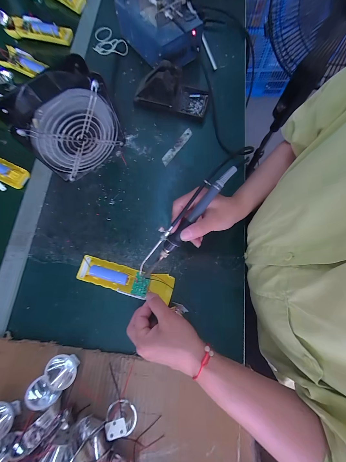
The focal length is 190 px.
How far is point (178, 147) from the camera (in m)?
0.395
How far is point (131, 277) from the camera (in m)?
0.305
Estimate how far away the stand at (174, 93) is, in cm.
39.2
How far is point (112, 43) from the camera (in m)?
0.458
